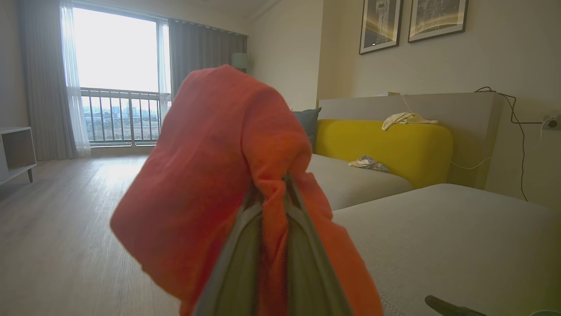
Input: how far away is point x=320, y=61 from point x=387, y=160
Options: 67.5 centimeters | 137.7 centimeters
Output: 137.7 centimeters
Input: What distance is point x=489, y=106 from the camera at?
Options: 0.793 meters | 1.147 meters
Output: 1.147 meters
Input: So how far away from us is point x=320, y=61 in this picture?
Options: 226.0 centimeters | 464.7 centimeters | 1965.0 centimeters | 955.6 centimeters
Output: 226.0 centimeters
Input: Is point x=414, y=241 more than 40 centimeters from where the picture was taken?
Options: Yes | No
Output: Yes
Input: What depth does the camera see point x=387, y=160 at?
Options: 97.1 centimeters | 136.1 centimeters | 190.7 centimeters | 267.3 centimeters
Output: 136.1 centimeters
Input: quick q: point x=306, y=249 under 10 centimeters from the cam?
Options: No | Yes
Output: Yes
